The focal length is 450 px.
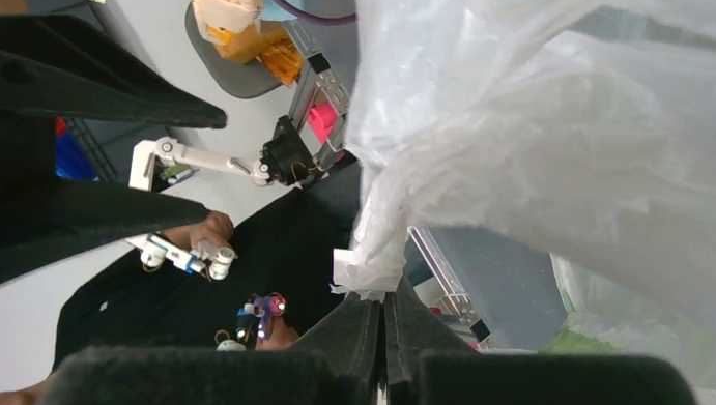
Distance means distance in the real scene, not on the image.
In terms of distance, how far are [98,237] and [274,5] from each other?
0.573m

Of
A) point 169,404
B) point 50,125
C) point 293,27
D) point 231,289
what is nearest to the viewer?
point 169,404

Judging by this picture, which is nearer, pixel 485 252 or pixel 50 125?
pixel 50 125

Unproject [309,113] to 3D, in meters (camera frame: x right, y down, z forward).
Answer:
(-0.097, -0.180, 0.926)

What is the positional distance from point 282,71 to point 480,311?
0.853 metres

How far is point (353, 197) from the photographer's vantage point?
1.104 metres

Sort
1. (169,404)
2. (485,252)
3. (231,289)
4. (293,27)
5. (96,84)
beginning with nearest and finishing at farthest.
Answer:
(169,404)
(96,84)
(485,252)
(293,27)
(231,289)

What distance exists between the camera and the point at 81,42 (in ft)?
0.665

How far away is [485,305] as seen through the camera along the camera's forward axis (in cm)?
70.8

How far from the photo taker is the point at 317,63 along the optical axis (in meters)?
0.751

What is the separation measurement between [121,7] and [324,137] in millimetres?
1708

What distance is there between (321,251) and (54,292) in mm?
1324

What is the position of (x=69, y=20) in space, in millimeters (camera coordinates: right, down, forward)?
(-125, -79, 205)

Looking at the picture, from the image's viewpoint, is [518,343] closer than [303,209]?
Yes

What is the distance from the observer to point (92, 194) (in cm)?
23.1

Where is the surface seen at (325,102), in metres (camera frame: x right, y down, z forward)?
(-0.057, -0.182, 0.828)

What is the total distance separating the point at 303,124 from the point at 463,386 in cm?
96.7

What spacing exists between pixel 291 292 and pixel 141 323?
33.3 centimetres

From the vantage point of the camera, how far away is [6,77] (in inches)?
6.23

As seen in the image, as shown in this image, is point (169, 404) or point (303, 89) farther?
point (303, 89)

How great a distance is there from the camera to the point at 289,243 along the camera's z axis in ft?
3.731

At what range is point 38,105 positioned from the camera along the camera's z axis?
16.8 centimetres

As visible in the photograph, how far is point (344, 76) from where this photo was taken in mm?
723
